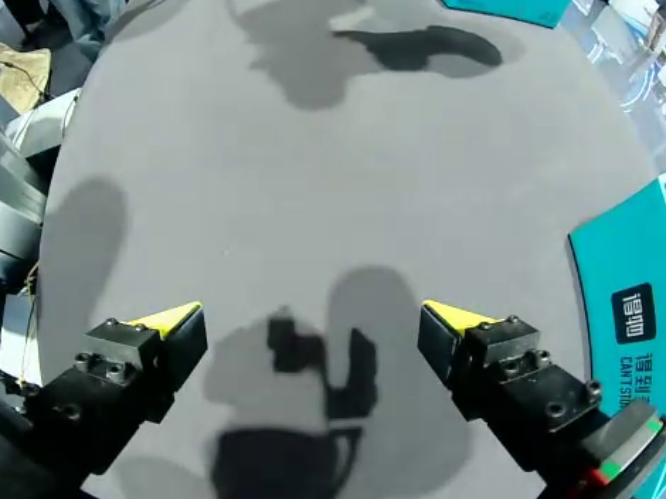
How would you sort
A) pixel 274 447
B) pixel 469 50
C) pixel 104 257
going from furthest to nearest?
pixel 469 50
pixel 104 257
pixel 274 447

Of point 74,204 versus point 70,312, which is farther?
point 74,204

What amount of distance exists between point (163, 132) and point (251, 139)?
10.8 cm

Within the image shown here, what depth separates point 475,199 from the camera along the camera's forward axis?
0.272 meters

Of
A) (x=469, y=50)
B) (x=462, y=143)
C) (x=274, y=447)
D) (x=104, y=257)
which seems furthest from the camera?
(x=469, y=50)

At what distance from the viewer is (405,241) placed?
0.259 meters

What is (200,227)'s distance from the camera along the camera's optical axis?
253 mm

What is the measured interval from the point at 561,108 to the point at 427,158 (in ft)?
0.905

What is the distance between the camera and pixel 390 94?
30.0 centimetres

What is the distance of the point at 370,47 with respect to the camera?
0.321 meters

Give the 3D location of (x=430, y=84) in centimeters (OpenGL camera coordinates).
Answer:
(12.1, 19.2, -30.8)

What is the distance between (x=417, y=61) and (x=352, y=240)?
0.827 ft

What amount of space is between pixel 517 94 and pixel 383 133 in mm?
225

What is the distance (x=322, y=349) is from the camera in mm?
234

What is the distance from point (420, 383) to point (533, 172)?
25.7 centimetres

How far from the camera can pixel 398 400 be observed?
0.738ft

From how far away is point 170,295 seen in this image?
0.237 meters

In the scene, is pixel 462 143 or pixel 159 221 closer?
pixel 159 221

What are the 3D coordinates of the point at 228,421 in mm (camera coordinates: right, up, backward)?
(-83, -149, -213)

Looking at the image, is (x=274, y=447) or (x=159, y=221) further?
(x=159, y=221)

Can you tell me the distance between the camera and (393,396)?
226mm

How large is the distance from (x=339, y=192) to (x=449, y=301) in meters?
0.140

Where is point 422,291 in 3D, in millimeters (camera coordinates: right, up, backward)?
(77, -37, -248)
